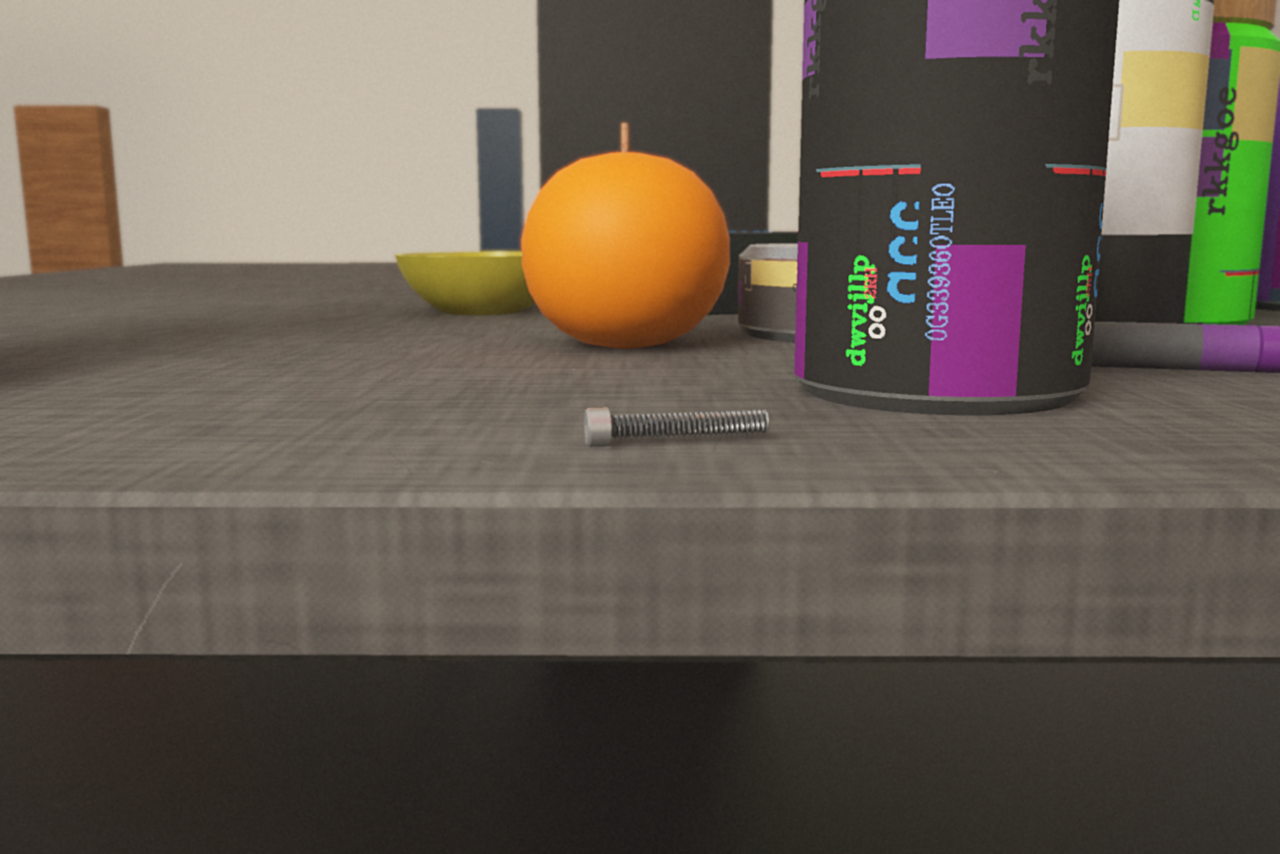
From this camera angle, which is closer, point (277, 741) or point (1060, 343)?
point (1060, 343)

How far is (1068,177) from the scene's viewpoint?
9.50 inches

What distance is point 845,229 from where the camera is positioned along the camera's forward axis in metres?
0.253

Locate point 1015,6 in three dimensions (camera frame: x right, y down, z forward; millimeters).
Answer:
(80, -90, 230)

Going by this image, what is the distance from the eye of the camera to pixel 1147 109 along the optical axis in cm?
35.2

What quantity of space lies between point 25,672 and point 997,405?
2.243 m

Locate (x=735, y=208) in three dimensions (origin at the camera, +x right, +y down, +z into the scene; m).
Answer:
(0.180, -0.412, 2.030)

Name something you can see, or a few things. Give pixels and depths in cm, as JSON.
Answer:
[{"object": "bowl", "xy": [468, 281], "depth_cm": 49.8}]

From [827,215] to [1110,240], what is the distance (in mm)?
153

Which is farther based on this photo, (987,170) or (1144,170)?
(1144,170)

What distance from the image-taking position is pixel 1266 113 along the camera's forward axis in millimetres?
410

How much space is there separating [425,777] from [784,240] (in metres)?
1.360

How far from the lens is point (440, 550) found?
0.591 ft

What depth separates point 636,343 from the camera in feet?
1.214

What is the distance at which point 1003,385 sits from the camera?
0.806 ft

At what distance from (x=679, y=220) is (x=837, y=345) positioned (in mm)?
108

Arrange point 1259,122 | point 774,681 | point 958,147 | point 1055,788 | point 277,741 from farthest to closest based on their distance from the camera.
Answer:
1. point 774,681
2. point 277,741
3. point 1055,788
4. point 1259,122
5. point 958,147

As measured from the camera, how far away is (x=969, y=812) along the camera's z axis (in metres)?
1.560
